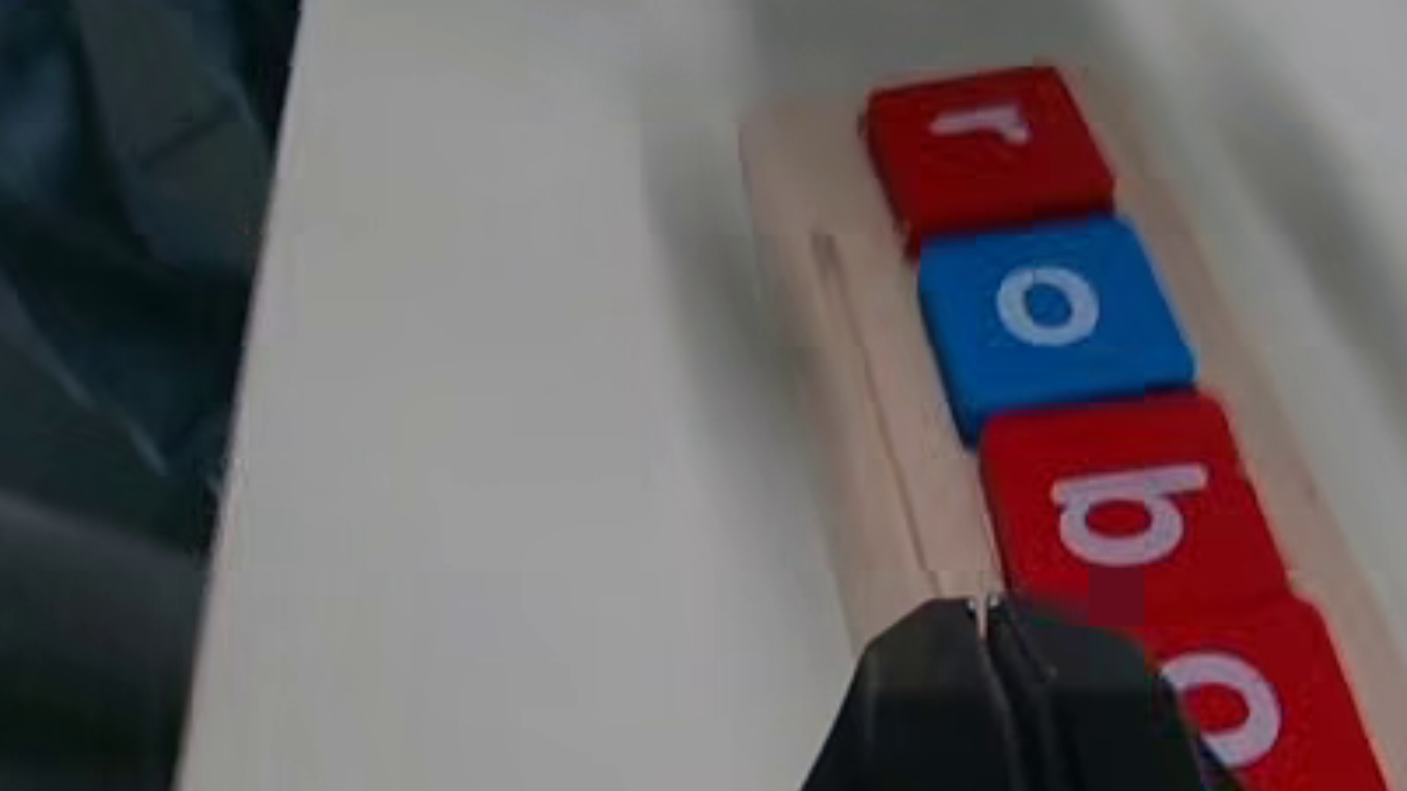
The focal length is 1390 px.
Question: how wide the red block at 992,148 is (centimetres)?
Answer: Best guess: 3.2 cm.

